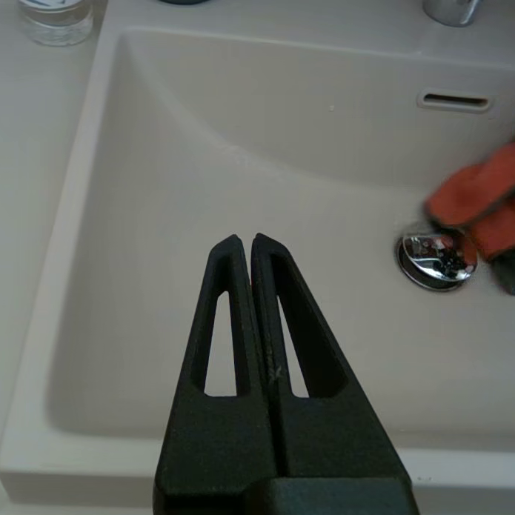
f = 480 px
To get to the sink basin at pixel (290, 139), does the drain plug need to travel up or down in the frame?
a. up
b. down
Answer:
a.
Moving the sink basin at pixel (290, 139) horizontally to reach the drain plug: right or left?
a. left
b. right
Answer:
b.
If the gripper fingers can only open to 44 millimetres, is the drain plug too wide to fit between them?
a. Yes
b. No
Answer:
a.
